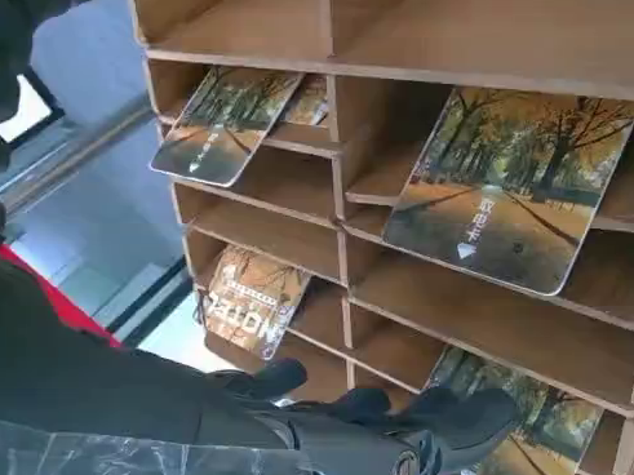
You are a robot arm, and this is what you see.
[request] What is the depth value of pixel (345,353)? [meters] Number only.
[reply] 0.212
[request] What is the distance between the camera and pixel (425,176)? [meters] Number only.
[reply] 0.163
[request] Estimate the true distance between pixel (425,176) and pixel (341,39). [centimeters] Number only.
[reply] 5.0
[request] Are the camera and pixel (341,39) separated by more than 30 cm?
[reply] No
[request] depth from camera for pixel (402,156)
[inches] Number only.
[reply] 7.6
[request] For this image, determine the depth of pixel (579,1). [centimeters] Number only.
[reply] 15.3
